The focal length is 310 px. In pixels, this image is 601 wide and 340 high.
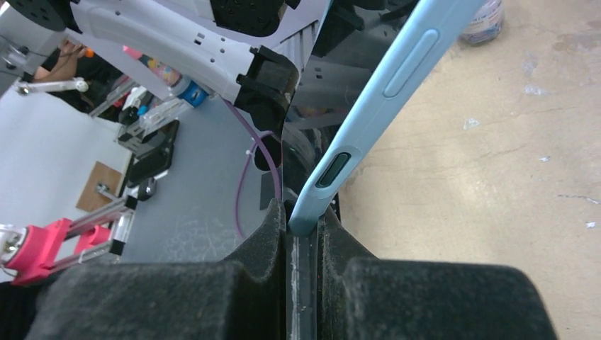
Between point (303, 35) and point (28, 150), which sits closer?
point (303, 35)

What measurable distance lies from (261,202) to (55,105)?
2.98 meters

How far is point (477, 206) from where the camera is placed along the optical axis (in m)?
0.31

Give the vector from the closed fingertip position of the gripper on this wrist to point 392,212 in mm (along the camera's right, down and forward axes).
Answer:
(103, 28, 212)

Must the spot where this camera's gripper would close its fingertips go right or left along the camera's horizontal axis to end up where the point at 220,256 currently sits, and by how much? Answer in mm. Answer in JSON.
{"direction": "left", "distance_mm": 131}

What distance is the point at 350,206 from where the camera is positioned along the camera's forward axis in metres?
0.40

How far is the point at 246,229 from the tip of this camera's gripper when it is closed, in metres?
0.34

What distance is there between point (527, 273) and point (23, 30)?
1.29 m

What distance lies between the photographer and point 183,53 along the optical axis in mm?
357

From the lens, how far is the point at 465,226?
310 mm

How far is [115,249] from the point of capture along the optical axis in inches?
25.24

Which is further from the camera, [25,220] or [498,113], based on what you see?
[25,220]

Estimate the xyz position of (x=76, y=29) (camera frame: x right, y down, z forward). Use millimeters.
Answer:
(-265, -168, 350)

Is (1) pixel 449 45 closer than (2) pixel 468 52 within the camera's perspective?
Yes

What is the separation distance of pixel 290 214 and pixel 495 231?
0.26 metres

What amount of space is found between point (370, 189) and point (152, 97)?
0.99m

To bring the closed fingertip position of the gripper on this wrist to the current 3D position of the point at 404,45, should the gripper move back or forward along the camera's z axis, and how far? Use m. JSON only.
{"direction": "back", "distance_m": 0.082}

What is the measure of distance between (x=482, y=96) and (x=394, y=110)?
34.6 cm

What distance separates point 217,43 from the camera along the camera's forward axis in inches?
14.29

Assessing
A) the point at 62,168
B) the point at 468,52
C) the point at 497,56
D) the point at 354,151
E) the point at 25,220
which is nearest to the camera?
the point at 354,151

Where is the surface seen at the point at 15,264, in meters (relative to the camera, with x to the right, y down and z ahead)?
(-0.698, 0.215, 0.730)

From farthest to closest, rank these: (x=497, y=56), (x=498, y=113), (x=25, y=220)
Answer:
(x=25, y=220)
(x=497, y=56)
(x=498, y=113)

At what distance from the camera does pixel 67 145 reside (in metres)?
2.56

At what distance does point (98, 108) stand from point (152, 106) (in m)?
0.60

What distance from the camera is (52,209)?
92.36 inches

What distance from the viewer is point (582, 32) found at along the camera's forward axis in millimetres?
333

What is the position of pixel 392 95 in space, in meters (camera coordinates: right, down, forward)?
(0.022, -0.020, 0.079)
